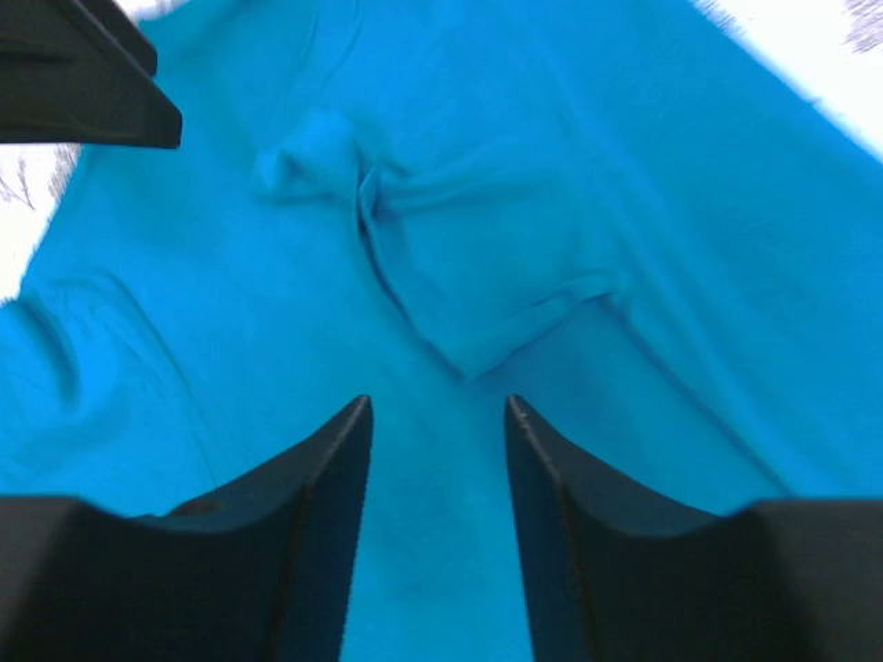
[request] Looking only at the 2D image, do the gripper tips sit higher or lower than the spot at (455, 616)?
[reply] higher
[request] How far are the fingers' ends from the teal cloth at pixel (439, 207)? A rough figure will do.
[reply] 4in
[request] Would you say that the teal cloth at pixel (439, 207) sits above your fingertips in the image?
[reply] yes
